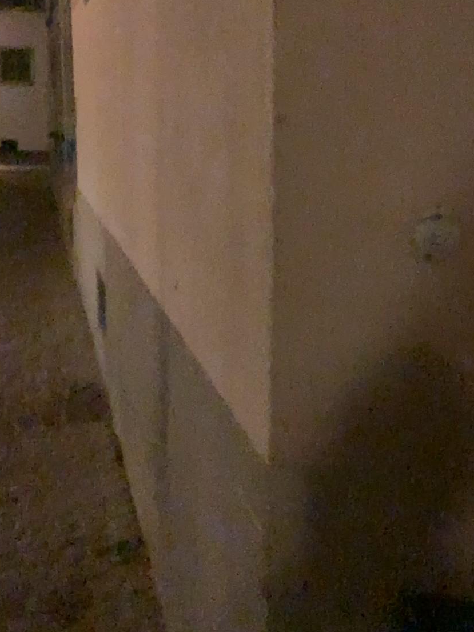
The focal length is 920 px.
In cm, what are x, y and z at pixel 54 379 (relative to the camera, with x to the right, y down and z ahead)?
(-96, 33, 499)

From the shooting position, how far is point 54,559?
310 cm

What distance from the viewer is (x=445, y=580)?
141 cm

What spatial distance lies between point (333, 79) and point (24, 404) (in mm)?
3604

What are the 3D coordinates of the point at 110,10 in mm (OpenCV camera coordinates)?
(-509, -1221, 3633)

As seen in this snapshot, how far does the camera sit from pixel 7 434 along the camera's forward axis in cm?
424

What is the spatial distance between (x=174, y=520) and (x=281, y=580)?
0.95 meters

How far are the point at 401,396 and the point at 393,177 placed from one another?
326mm

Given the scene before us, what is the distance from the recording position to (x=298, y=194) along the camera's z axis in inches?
53.0

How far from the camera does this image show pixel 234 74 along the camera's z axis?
1.52 m

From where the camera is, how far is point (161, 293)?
8.56 ft

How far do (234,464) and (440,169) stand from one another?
2.19 ft

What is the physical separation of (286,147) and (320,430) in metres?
0.43

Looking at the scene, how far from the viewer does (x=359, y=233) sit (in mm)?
1336

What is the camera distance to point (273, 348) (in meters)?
1.40

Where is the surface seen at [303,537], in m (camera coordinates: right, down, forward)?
(0.10, 0.34, 1.45)

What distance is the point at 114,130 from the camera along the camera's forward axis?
362 cm
